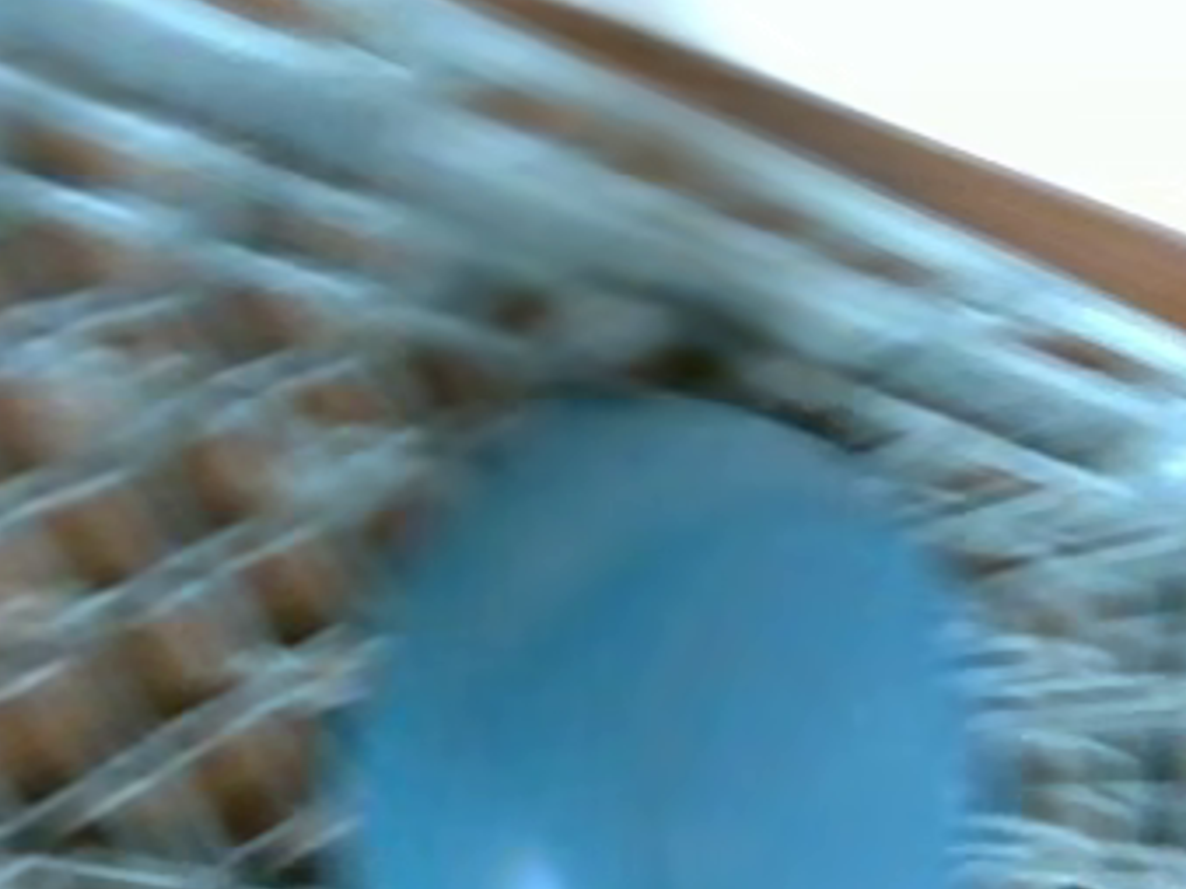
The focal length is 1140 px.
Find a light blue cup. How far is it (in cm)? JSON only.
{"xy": [666, 775], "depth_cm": 25.6}
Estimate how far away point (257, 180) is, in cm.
32.7
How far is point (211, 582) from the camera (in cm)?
31.0
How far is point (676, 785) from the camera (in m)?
0.257
